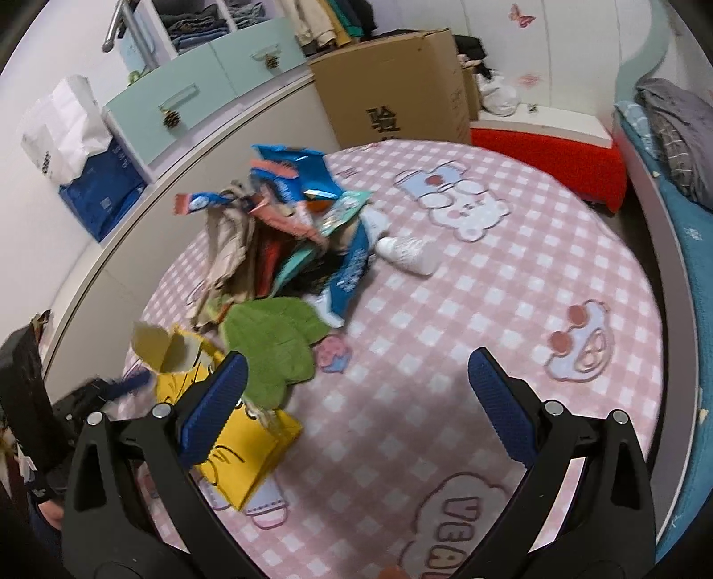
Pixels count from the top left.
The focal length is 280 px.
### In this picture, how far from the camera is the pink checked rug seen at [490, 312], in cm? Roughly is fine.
17 cm

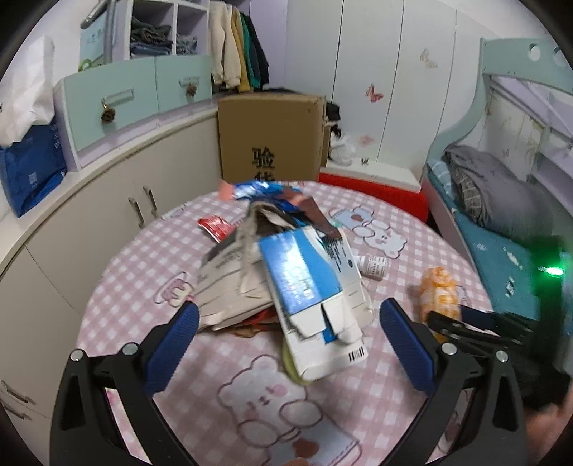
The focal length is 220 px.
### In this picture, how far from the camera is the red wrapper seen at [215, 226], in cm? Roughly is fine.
30 cm

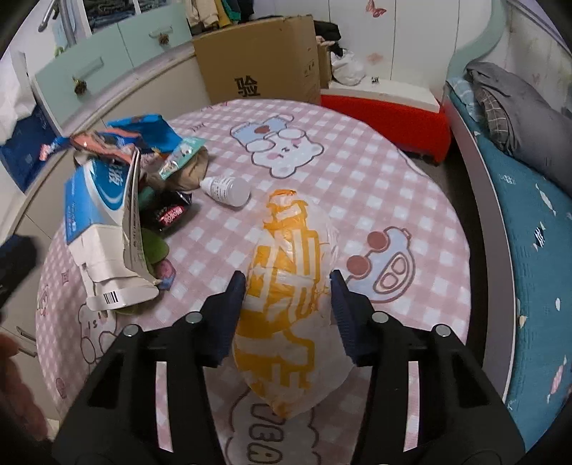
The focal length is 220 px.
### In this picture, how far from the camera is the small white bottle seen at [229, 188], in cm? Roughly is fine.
18 cm

